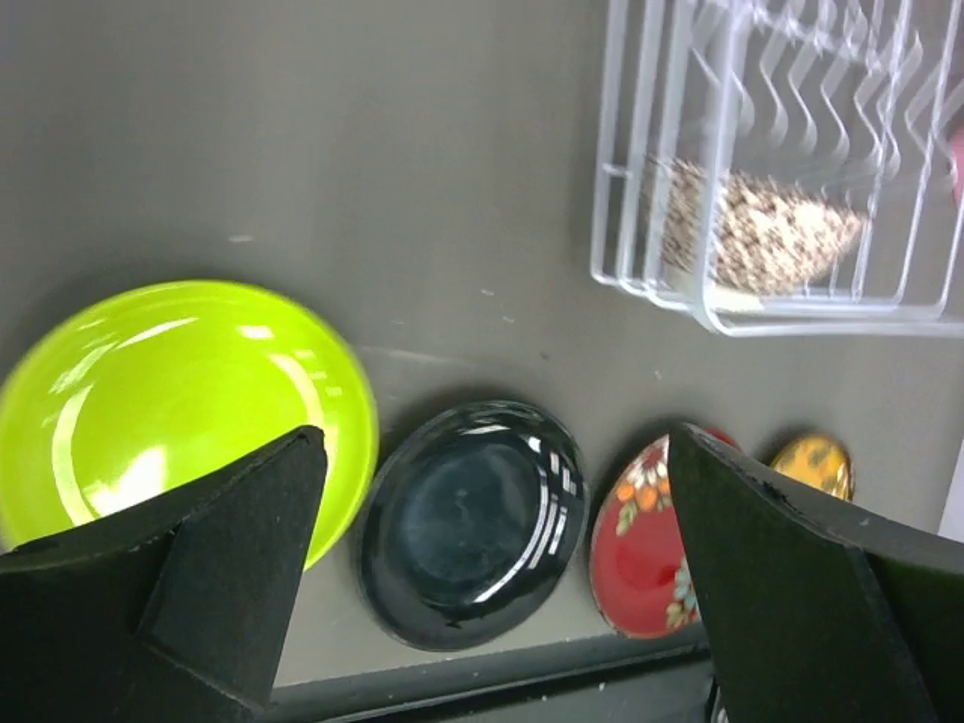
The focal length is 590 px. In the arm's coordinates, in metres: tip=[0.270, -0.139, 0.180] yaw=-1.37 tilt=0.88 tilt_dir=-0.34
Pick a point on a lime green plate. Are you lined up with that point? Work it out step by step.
Lime green plate: pixel (169, 380)
Going straight down, the gripper lands at: (330, 364)
Gap right in the image ~ -0.068 m
Gap up in the image ~ -0.002 m
Image right, in the arm's axes = (cos(yaw), sin(yaw)) = (cos(-1.37), sin(-1.37)) = (0.199, -0.980)
Image up, in the arm's axes = (-sin(yaw), cos(yaw)) = (0.980, 0.199)
Move = gap right * image right + gap up * image up = -0.068 * (0.199, -0.980) + (-0.002) * (0.980, 0.199) = (-0.015, 0.066) m
Goal = tip + move = (0.270, -0.139) + (-0.015, 0.066) = (0.255, -0.073) m
Distance to move = sqrt((-0.015)**2 + 0.066**2) = 0.068 m
Lined up (within 0.02 m)? 0.068 >= 0.02, so no
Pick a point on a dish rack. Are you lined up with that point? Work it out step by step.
Dish rack: pixel (829, 101)
Going straight down, the gripper lands at: (330, 364)
Gap right in the image ~ 0.381 m
Gap up in the image ~ 0.167 m
Image right, in the arm's axes = (cos(yaw), sin(yaw)) = (cos(-1.37), sin(-1.37)) = (0.199, -0.980)
Image up, in the arm's axes = (-sin(yaw), cos(yaw)) = (0.980, 0.199)
Move = gap right * image right + gap up * image up = 0.381 * (0.199, -0.980) + 0.167 * (0.980, 0.199) = (0.239, -0.340) m
Goal = tip + move = (0.270, -0.139) + (0.239, -0.340) = (0.509, -0.479) m
Distance to move = sqrt(0.239**2 + (-0.340)**2) = 0.416 m
Lined up (within 0.02 m)? 0.416 >= 0.02, so no
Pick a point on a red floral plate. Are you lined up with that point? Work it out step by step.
Red floral plate: pixel (640, 580)
Going straight down, the gripper lands at: (330, 364)
Gap right in the image ~ 0.217 m
Gap up in the image ~ -0.177 m
Image right, in the arm's axes = (cos(yaw), sin(yaw)) = (cos(-1.37), sin(-1.37)) = (0.199, -0.980)
Image up, in the arm's axes = (-sin(yaw), cos(yaw)) = (0.980, 0.199)
Move = gap right * image right + gap up * image up = 0.217 * (0.199, -0.980) + (-0.177) * (0.980, 0.199) = (-0.130, -0.248) m
Goal = tip + move = (0.270, -0.139) + (-0.130, -0.248) = (0.140, -0.387) m
Distance to move = sqrt((-0.130)**2 + (-0.248)**2) = 0.280 m
Lined up (within 0.02 m)? 0.280 >= 0.02, so no
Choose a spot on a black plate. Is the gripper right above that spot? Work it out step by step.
Black plate: pixel (473, 518)
Going straight down, the gripper lands at: (330, 364)
Gap right in the image ~ 0.080 m
Gap up in the image ~ -0.098 m
Image right, in the arm's axes = (cos(yaw), sin(yaw)) = (cos(-1.37), sin(-1.37)) = (0.199, -0.980)
Image up, in the arm's axes = (-sin(yaw), cos(yaw)) = (0.980, 0.199)
Move = gap right * image right + gap up * image up = 0.080 * (0.199, -0.980) + (-0.098) * (0.980, 0.199) = (-0.080, -0.098) m
Goal = tip + move = (0.270, -0.139) + (-0.080, -0.098) = (0.190, -0.237) m
Distance to move = sqrt((-0.080)**2 + (-0.098)**2) = 0.127 m
Lined up (within 0.02 m)? 0.127 >= 0.02, so no
